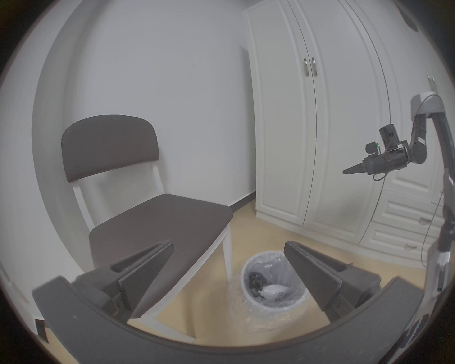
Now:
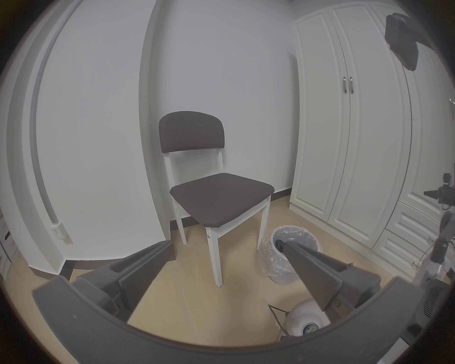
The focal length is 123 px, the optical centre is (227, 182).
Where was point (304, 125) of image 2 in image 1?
[260, 120]
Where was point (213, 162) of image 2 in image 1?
[149, 180]
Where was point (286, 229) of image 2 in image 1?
[259, 259]
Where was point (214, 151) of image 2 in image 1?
[148, 166]
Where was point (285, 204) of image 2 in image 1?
[251, 212]
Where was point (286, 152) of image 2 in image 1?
[243, 154]
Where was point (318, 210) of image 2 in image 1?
[290, 214]
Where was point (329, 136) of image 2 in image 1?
[292, 129]
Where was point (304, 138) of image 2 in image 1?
[262, 135]
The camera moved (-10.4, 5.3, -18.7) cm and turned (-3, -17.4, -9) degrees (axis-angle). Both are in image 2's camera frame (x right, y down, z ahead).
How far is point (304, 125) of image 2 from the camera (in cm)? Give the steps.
Same point in image 1: (260, 120)
Lens distortion: too large to triangulate
Estimated depth ≈ 80.5 cm
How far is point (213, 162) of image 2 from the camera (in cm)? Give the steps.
Same point in image 1: (149, 180)
Lens distortion: too large to triangulate
Estimated depth ≈ 86.4 cm
